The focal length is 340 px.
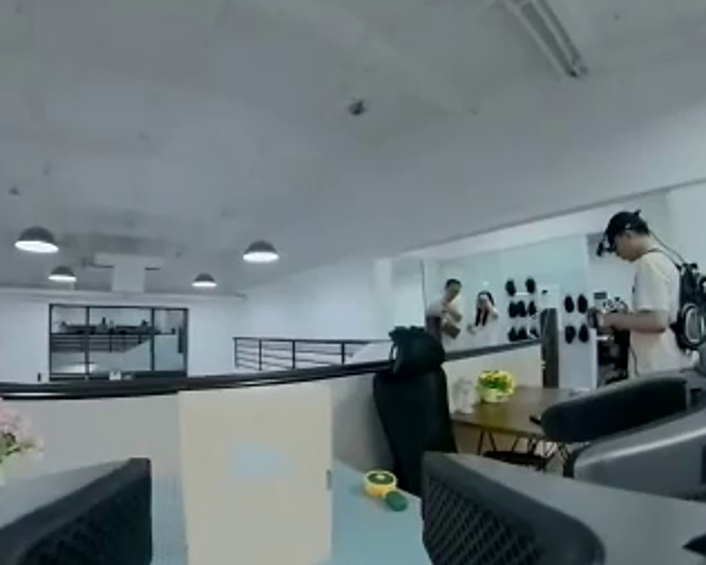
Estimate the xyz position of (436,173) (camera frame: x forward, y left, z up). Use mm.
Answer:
(3968, -1020, 1300)

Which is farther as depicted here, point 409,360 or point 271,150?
point 271,150

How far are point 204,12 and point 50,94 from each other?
71.62 inches

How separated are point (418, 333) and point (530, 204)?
2636 mm

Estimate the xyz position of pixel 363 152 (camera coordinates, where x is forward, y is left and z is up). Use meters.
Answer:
(4.579, -0.174, 1.808)

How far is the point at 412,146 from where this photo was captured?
417.9cm

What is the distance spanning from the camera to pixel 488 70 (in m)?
3.061

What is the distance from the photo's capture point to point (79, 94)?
2.401 m

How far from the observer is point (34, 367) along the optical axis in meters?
4.910

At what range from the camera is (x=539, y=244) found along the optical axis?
190.45 inches

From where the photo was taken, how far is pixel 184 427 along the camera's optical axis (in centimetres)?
39.2

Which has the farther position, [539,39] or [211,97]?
[211,97]

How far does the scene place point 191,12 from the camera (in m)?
2.045

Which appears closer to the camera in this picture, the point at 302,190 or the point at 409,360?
the point at 409,360

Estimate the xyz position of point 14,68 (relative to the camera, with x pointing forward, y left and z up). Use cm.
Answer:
(174.3, 287.7, 200.6)

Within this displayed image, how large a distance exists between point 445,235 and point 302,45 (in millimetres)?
2500

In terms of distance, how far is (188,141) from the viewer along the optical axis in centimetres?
364.4

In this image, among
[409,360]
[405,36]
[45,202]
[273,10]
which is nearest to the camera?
[409,360]

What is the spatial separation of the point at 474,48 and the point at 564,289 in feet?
11.114

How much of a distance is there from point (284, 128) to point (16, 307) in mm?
6608

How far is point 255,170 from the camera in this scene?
4575 mm

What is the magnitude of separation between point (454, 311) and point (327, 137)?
8.780 ft

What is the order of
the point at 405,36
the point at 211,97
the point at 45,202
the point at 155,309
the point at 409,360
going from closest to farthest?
the point at 409,360 < the point at 405,36 < the point at 211,97 < the point at 45,202 < the point at 155,309
